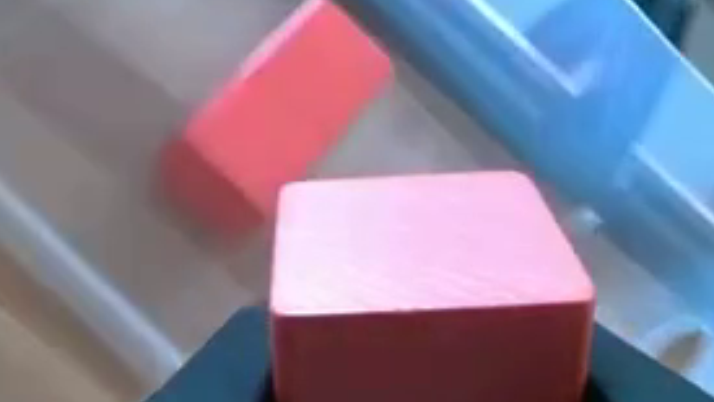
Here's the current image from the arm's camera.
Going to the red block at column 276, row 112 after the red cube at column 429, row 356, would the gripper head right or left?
Left.

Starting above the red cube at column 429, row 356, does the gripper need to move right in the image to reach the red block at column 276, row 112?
No.

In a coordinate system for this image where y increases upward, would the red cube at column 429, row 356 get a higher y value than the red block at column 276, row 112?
No.

